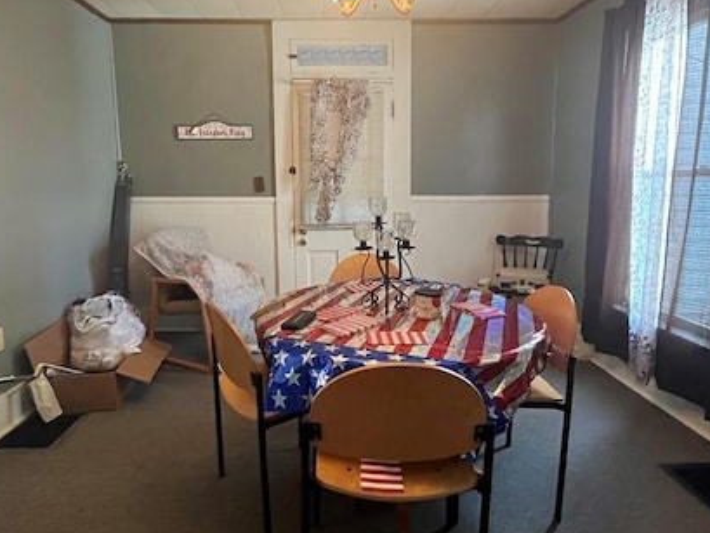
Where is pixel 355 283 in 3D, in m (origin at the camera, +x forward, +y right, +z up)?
(2.35, 0.00, -0.08)

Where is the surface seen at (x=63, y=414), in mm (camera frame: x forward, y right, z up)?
(2604, -1582, -790)

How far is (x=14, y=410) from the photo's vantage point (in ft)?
8.16

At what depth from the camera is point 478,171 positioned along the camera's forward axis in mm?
3945

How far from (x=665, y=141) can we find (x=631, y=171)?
298mm

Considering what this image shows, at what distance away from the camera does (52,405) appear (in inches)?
99.3

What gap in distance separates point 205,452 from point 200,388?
742 millimetres

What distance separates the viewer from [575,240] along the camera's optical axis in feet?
11.8

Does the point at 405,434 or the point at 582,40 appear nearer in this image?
the point at 405,434

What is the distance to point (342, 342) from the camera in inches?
61.0

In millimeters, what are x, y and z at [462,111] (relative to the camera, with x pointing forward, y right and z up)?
(3843, 871, 1265)

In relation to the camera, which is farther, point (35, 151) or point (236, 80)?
point (236, 80)

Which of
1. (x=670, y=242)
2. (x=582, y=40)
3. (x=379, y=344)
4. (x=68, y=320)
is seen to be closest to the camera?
(x=379, y=344)

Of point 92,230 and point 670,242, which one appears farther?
point 92,230

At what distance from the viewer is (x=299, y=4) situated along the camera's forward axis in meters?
3.27

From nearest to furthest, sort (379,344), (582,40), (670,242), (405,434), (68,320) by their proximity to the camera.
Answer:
(405,434) → (379,344) → (670,242) → (68,320) → (582,40)

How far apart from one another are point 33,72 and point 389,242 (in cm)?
230

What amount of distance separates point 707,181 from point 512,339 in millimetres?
1400

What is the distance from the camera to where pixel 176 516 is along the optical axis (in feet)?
6.10

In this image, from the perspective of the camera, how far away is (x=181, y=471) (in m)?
2.14

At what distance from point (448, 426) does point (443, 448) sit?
0.24 feet

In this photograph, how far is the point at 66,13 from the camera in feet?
9.60

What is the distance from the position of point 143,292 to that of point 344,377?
3.15 metres
